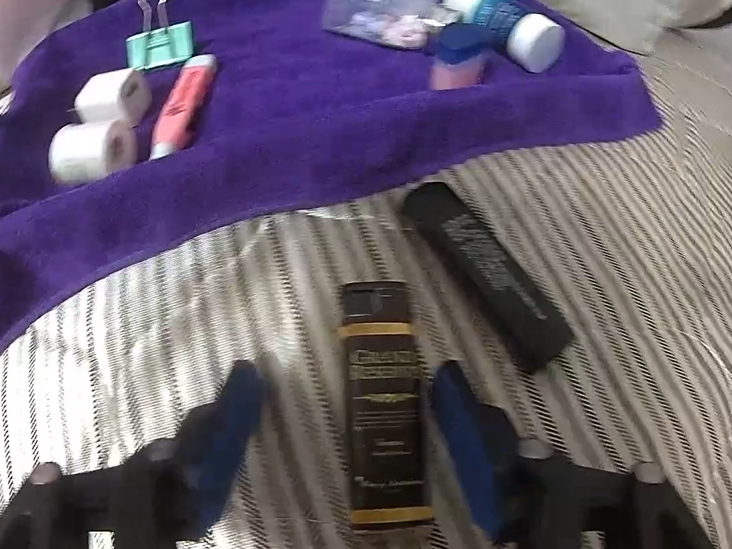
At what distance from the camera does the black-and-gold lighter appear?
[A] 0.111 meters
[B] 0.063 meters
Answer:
[A] 0.111 meters
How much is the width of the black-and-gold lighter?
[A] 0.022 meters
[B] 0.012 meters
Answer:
[A] 0.022 meters
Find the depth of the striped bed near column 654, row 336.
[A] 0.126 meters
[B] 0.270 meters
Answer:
[A] 0.126 meters
